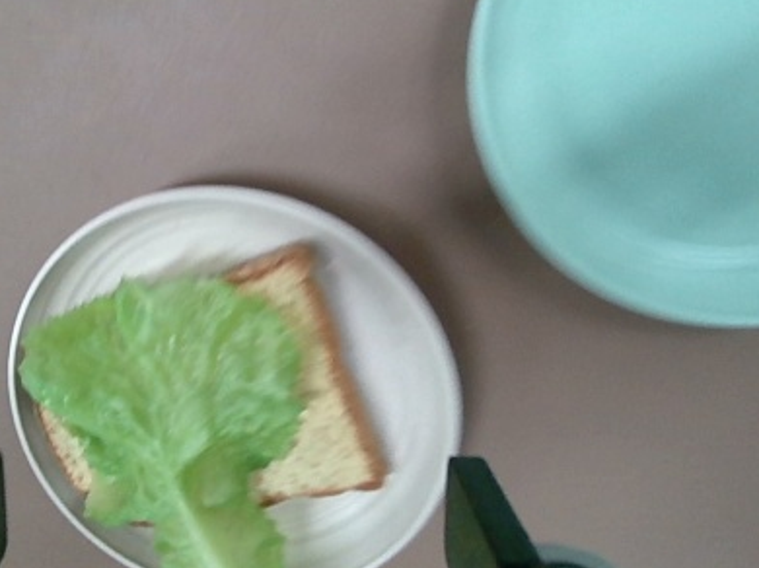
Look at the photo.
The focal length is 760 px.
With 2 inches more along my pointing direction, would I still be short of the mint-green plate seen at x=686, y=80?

Yes

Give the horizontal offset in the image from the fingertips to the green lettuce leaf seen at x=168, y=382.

1.3 inches left, approximately.

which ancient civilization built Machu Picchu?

the Inca

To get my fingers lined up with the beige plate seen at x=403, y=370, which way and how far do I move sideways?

Something like 2.5 inches right.

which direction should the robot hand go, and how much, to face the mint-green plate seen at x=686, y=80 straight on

Just 6.4 inches right and 3.6 inches up.

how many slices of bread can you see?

There is one slice of bread visible.

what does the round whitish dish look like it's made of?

ceramic or plastic, hard to tell

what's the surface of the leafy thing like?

crinkled and ruffled, with a pale central rib

